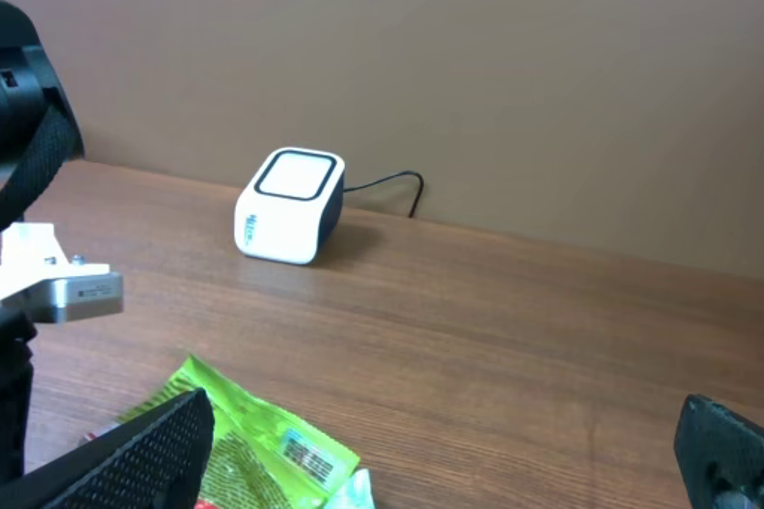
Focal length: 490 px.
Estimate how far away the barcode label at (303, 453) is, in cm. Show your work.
Physical span ≈ 3.3 cm
Edge pixels: (284, 438), (331, 475)
Apparent span = √((331 − 284)² + (475 − 438)²) = 60 px
Depth = focal length × physical span ÷ apparent span = 490 × 3.3 ÷ 60 = 26.9 cm
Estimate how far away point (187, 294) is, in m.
0.431
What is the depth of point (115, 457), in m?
0.068
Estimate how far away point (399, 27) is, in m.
0.552
